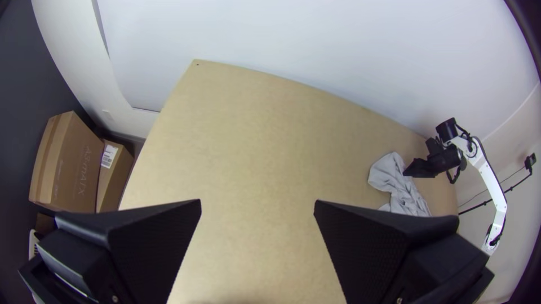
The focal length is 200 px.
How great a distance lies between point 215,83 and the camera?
513mm

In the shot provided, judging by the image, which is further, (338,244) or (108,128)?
(108,128)

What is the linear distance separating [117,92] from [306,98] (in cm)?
86.3

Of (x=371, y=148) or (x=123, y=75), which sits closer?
(x=371, y=148)

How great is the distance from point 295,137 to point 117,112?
103.8 cm

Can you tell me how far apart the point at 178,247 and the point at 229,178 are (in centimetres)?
32.8

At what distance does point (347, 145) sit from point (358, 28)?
0.327 m

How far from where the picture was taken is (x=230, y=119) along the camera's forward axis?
0.466m

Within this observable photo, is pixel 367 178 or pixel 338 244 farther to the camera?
pixel 367 178

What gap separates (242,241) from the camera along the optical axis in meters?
0.351

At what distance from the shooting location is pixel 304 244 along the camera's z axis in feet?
1.206

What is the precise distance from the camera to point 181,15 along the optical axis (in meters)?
0.409

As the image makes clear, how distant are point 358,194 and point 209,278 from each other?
394 mm

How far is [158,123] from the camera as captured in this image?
0.429 m

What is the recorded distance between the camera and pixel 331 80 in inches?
21.96

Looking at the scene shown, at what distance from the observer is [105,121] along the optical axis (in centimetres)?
104.2

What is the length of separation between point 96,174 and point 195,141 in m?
0.947

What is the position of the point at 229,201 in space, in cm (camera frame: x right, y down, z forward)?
(-5.7, 9.5, 38.2)

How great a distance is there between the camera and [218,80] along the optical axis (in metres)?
0.517

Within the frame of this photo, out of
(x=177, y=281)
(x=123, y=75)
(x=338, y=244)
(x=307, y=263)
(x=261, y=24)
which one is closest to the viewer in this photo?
(x=338, y=244)

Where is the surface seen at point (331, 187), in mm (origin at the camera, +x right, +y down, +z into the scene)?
(172, 79, 435)

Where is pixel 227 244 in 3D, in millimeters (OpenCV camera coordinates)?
(-58, 174, 344)

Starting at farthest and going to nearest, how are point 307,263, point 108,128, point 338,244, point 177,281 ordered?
point 108,128 → point 307,263 → point 177,281 → point 338,244
